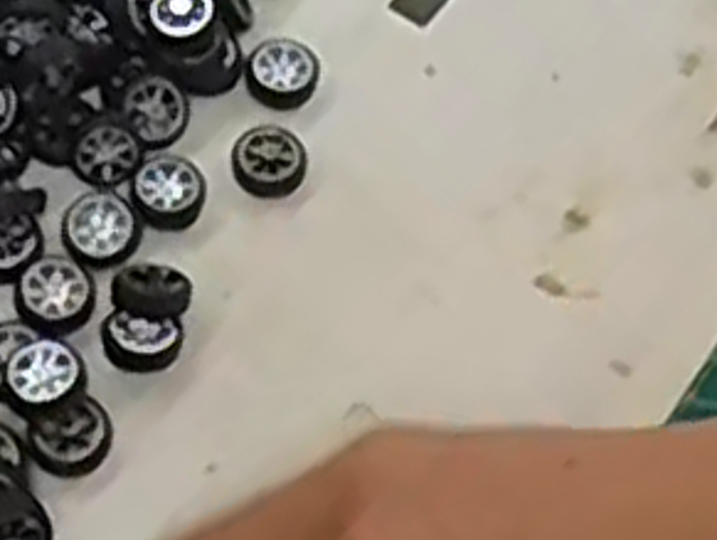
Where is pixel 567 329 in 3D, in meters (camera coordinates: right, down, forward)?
(0.054, 0.015, 0.413)

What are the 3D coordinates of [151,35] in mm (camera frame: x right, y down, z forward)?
(-55, -63, 423)

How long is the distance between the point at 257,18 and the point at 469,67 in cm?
6.2

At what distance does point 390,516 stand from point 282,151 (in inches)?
5.91

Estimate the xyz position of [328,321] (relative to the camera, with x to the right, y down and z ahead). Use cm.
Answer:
(-0.8, 1.3, 40.8)

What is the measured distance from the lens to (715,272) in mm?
425

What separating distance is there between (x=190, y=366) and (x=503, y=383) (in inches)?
3.11

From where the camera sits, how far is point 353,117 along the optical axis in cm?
43.6

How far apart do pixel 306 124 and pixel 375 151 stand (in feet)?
0.067

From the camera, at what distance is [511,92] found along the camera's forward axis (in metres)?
0.451

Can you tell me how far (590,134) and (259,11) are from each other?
100 millimetres

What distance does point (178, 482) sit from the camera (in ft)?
1.245

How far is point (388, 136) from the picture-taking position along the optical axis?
0.435 m

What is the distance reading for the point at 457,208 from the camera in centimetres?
42.8

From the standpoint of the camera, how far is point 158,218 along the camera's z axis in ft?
1.351

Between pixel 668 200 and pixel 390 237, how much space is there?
0.257 feet

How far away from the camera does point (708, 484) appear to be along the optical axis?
1.032 ft

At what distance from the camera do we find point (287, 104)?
436 mm
